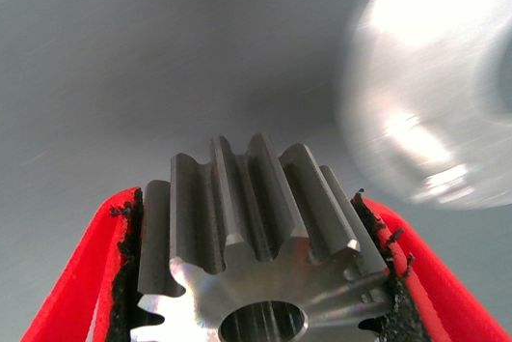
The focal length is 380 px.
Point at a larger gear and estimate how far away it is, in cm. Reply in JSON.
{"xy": [258, 252], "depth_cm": 6.6}
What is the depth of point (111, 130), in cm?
12.5
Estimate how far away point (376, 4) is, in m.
0.104
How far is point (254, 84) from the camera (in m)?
0.121
